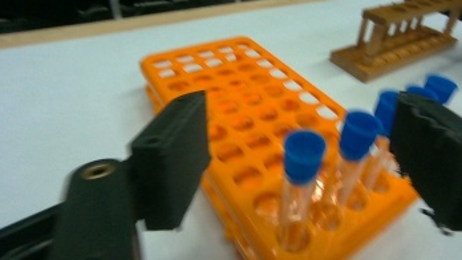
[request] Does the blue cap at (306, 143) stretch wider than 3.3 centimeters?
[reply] No
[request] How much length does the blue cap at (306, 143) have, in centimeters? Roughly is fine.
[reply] Around 2 centimeters long.
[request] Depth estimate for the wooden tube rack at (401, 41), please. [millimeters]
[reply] The depth is 452 millimeters.
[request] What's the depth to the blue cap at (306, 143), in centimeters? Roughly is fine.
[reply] Somewhere near 11 centimeters.
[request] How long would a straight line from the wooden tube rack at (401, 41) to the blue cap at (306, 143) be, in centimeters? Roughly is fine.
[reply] About 41 centimeters apart.
